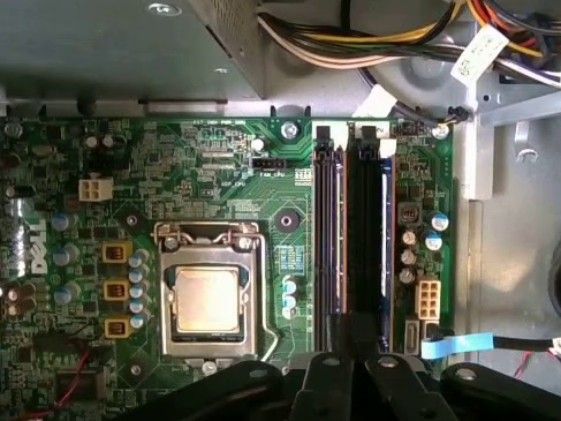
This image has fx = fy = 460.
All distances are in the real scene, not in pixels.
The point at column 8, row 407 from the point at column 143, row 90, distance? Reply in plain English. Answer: As the crow flies, the point at column 8, row 407 to the point at column 143, row 90 is 175 millimeters.
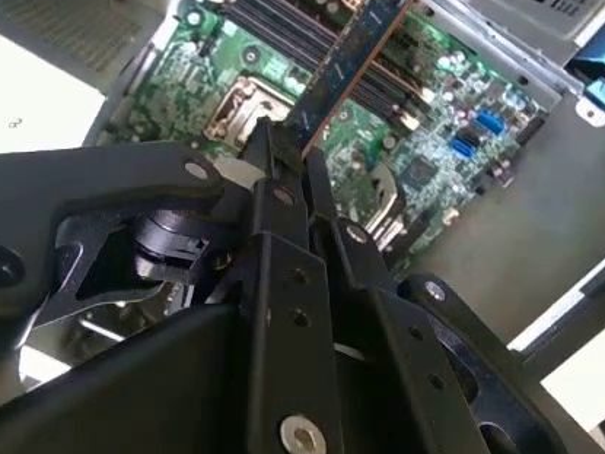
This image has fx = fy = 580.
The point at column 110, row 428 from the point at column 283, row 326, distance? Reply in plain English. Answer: As the crow flies, the point at column 110, row 428 to the point at column 283, row 326 is 27 millimeters.
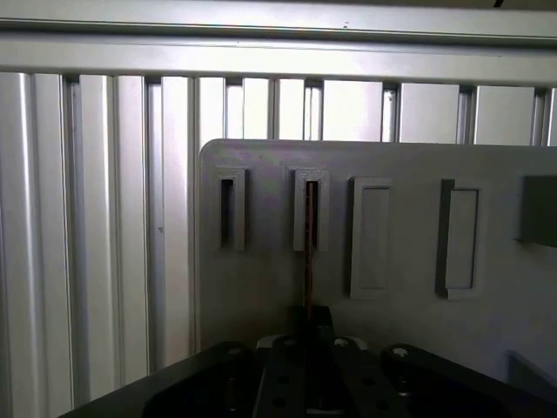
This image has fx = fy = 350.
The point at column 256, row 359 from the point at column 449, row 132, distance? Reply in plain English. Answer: As the crow flies, the point at column 256, row 359 to the point at column 449, row 132 is 144 millimeters.
